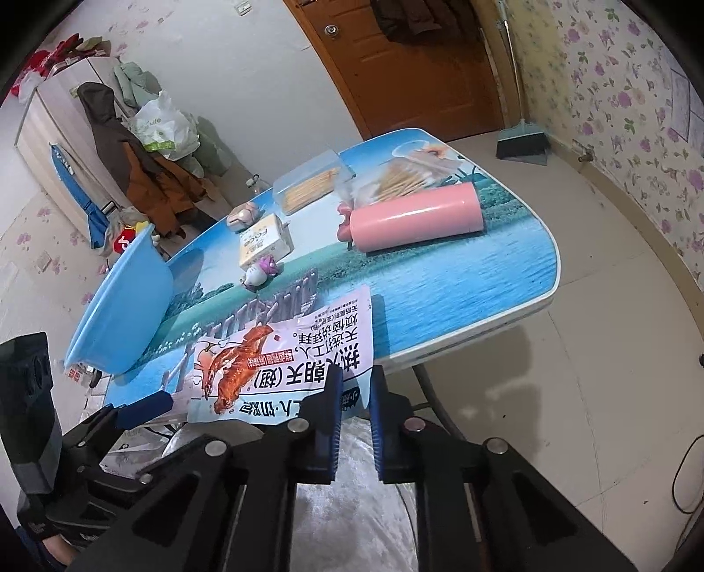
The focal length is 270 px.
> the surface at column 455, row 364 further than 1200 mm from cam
no
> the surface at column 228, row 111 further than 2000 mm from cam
no
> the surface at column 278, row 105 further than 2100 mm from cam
no
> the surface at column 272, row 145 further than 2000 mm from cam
no
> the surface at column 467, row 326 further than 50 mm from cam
yes
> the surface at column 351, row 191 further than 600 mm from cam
no
